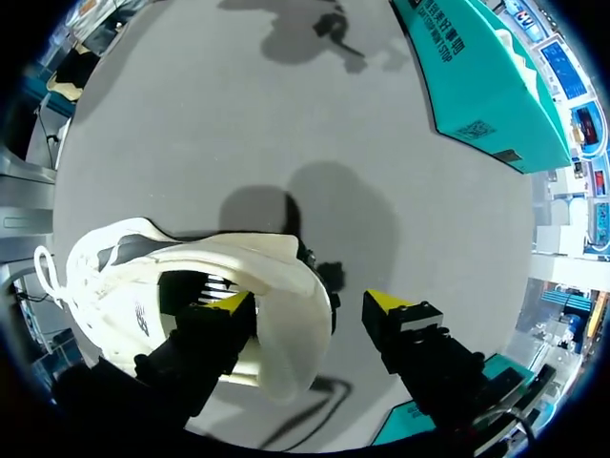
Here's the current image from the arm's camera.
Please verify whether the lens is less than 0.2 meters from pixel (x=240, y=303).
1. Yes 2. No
1
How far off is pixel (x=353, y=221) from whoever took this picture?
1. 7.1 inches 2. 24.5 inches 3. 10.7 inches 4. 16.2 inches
1
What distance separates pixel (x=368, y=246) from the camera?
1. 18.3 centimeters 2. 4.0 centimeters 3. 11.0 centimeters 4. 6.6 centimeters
1
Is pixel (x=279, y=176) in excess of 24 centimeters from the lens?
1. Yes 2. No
2
